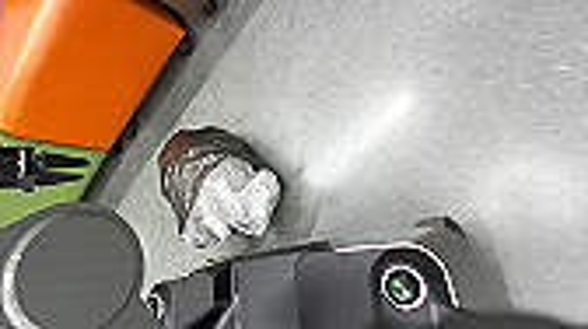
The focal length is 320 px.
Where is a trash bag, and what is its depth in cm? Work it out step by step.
Location: (218, 180)
Opposite edges: (166, 193), (270, 174)
Size in the image = sqrt((270 - 166)^2 + (193 - 174)^2) = 106 px
Real size: about 27.1 cm
Depth = focal length * real size / size in the image = 320 * 27.1 / 106 = 81.8 cm
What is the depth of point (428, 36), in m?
0.709
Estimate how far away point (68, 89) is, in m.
1.009
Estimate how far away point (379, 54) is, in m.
0.769
